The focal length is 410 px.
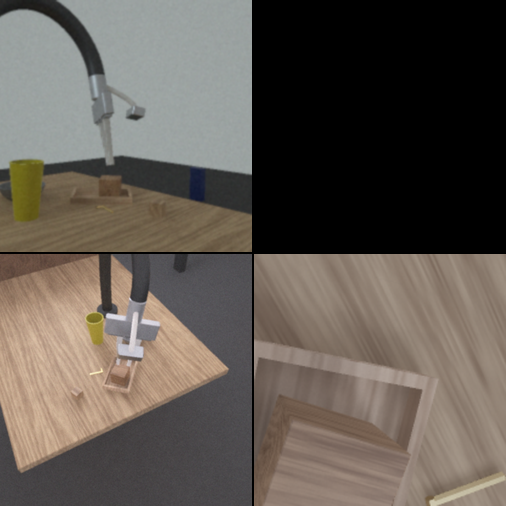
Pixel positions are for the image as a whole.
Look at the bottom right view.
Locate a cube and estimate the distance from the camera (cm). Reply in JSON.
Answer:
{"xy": [324, 478], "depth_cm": 15.6}

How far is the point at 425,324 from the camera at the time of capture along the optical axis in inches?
8.55

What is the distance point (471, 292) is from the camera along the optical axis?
22.3cm

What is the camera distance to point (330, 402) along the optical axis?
204 millimetres

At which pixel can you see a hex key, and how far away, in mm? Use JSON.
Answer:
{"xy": [456, 494], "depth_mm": 234}

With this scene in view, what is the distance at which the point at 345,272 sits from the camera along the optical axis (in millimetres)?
199

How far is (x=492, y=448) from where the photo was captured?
0.243m

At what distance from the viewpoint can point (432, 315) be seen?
21.8 cm
